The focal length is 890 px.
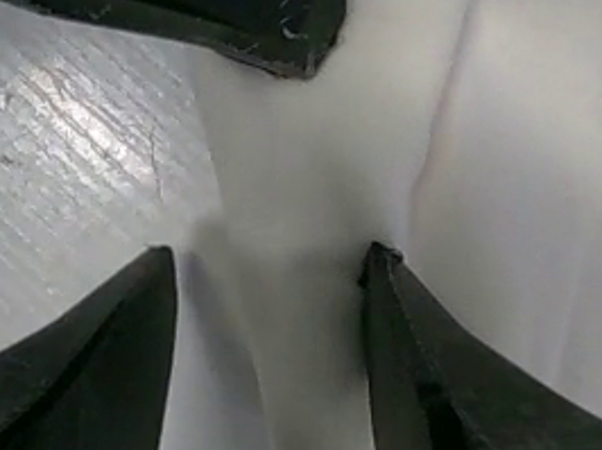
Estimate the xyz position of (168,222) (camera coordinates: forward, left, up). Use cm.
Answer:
(16.1, 2.4, 0.1)

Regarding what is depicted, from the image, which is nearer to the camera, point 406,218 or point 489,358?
point 489,358

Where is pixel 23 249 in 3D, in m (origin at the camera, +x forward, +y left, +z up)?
(0.164, 0.051, -0.004)

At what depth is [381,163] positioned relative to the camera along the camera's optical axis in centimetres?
15.0

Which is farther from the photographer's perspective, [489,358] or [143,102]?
[143,102]

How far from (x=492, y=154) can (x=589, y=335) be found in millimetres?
37

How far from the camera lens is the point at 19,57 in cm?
15.7

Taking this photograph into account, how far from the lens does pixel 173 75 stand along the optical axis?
0.156 metres

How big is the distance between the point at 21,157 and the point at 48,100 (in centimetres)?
1.2

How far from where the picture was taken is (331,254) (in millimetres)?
154

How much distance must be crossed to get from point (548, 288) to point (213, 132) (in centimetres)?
6.5

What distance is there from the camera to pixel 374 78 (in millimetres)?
146

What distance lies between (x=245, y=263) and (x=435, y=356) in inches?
2.47

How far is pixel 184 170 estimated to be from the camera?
0.159m

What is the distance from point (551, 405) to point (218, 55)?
0.277ft

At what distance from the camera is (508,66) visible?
0.151 meters

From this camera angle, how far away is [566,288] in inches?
6.20

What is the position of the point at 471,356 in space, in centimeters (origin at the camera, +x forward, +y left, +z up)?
(10.1, -1.9, -1.5)

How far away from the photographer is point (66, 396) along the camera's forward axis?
0.088 m

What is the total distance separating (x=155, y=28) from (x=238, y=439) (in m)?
0.093
